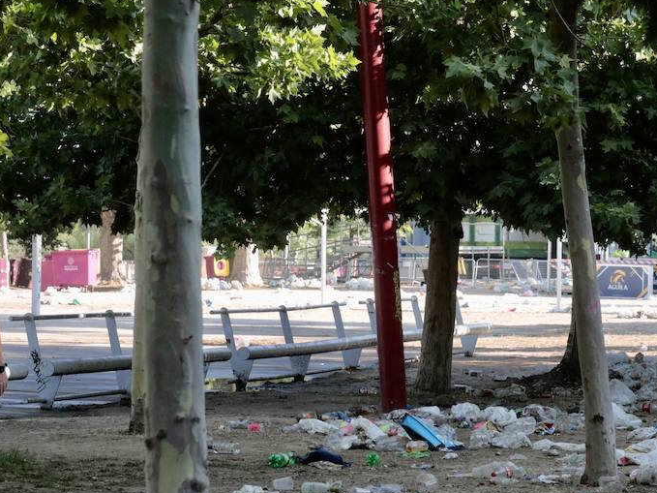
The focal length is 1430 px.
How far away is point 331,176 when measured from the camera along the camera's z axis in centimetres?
1663

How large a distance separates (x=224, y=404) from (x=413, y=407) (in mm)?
2425

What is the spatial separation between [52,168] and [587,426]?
29.9 feet

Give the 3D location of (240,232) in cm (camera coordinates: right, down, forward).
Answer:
(-99, -15, 1629)

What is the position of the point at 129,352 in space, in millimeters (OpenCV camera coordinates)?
(-3556, 1890, 25910)

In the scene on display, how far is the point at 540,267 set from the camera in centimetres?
6215

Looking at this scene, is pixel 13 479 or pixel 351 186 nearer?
pixel 13 479

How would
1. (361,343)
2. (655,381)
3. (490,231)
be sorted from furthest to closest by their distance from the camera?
(490,231) → (361,343) → (655,381)

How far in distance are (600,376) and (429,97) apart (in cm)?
259

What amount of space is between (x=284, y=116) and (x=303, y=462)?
556 cm

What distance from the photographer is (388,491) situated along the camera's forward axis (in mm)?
9701

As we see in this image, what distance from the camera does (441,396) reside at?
57.0ft

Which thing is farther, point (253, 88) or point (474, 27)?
point (253, 88)

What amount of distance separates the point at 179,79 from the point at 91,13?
19.3 feet

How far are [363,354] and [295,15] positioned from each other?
17.9 m

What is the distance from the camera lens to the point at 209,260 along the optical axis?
252ft

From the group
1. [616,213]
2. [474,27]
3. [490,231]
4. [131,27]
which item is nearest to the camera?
[131,27]

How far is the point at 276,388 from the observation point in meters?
19.6

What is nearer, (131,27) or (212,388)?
(131,27)

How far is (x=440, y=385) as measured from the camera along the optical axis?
17.6 metres

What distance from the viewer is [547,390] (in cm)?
1818

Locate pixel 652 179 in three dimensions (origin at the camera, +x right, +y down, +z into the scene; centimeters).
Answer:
(357, -74, 1559)

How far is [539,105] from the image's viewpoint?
28.9 ft
